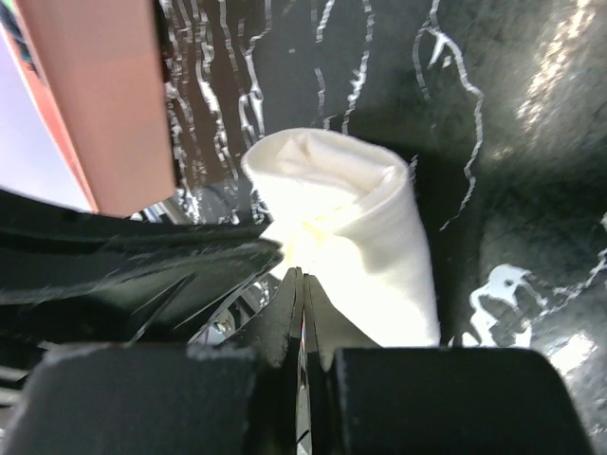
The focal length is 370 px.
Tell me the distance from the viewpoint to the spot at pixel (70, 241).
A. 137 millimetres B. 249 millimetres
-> A
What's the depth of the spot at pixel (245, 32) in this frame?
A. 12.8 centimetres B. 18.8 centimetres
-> B
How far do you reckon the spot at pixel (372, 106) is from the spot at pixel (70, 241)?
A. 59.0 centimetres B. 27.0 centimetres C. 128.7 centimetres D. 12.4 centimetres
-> D
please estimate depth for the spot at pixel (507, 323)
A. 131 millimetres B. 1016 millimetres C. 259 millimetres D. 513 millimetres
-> A
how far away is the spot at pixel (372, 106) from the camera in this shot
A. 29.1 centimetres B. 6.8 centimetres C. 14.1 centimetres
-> C
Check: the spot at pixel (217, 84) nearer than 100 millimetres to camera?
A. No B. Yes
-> A
